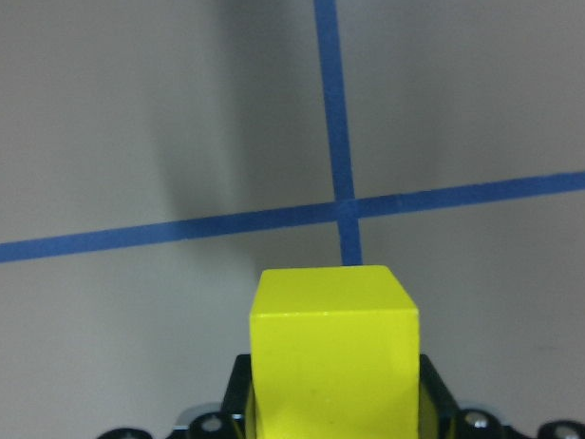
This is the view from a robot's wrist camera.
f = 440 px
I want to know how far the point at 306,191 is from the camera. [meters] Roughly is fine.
0.22
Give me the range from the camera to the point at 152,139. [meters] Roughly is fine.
0.21
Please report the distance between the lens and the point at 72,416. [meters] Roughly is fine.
0.24
